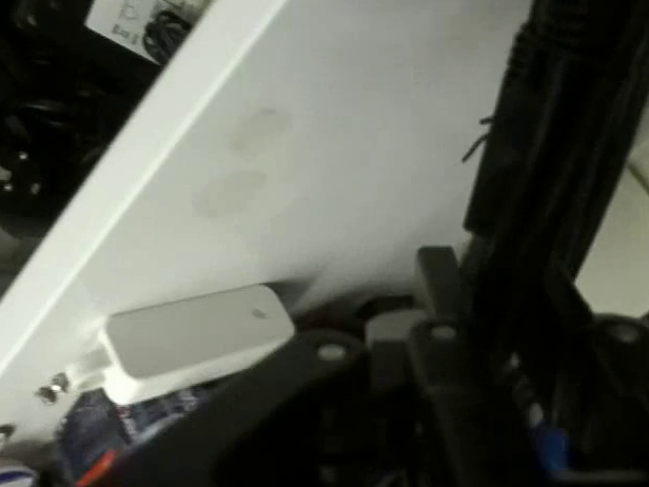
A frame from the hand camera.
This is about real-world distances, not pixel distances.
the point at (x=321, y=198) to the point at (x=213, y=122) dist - 0.074 m
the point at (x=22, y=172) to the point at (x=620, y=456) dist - 0.398 m
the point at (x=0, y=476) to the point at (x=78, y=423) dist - 0.035 m
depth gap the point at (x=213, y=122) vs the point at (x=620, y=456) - 0.097 m
